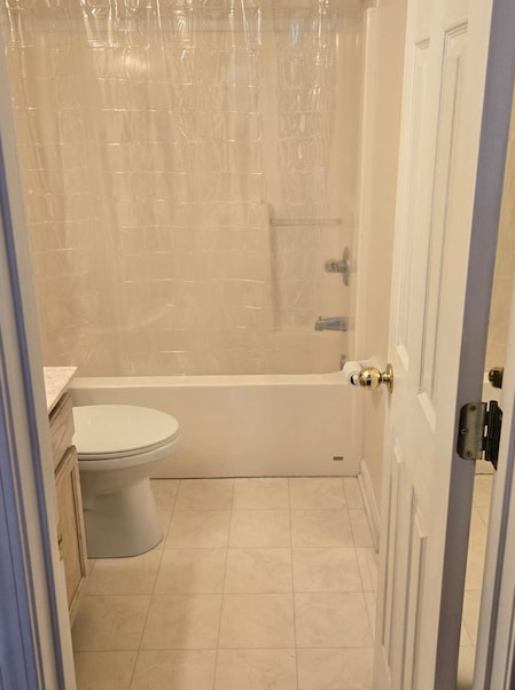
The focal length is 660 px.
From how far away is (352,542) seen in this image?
8.08 ft

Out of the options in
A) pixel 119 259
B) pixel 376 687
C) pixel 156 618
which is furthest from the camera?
pixel 119 259

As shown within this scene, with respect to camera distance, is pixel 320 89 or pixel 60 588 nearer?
pixel 60 588

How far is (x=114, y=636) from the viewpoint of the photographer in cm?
209

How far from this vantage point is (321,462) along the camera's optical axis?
2880 millimetres

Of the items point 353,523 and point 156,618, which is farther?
point 353,523

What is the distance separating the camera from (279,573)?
2313 mm

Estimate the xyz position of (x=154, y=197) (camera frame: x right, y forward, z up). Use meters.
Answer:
(-0.46, 2.93, 0.66)

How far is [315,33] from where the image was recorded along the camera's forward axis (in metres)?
2.66

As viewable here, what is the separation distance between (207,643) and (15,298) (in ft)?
4.96

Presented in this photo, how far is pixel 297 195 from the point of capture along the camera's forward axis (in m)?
2.90

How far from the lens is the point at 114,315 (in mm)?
3129

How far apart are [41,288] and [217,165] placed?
977 mm

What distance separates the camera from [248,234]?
2.99 metres

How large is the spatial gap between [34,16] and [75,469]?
1.88m

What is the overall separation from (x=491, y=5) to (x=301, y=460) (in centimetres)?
228

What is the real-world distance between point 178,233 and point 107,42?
847 millimetres

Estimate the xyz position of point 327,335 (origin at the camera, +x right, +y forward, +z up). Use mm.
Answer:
(333, 3131, 48)

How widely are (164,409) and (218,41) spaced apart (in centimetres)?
156

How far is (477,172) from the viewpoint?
2.83ft

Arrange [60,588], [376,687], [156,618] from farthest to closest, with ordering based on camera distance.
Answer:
[156,618] > [376,687] > [60,588]

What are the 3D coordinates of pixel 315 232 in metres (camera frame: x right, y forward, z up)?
(0.26, 2.95, 0.51)

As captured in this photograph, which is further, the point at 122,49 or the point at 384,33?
the point at 122,49
